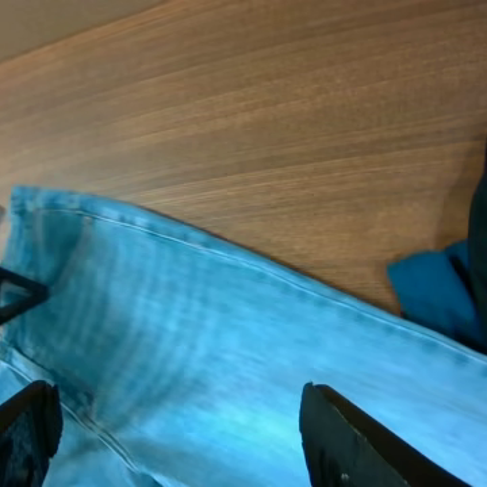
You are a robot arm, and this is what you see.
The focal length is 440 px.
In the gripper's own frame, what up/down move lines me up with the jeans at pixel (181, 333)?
down by 18.5 centimeters

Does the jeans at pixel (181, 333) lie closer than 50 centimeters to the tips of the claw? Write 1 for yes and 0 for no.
1

